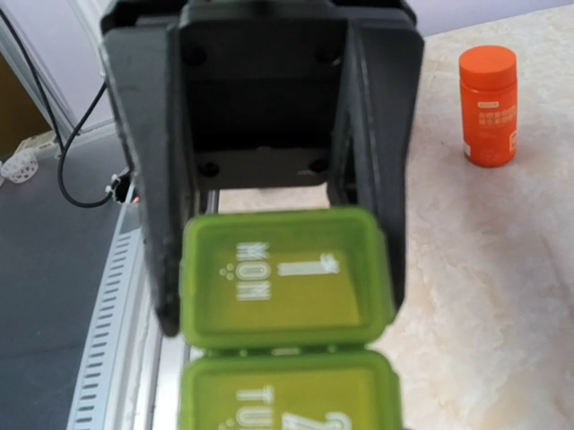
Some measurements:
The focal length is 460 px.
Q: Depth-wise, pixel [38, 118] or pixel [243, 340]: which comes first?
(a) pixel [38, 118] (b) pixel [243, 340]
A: b
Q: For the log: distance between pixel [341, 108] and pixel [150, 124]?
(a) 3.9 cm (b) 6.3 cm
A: b
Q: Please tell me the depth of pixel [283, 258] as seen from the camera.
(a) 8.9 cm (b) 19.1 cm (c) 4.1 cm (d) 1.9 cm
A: a
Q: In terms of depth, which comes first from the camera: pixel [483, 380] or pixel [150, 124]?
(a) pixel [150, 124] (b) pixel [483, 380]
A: a
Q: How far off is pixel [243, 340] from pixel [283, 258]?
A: 1.8 cm
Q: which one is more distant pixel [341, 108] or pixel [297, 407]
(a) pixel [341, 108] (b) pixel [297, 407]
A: a
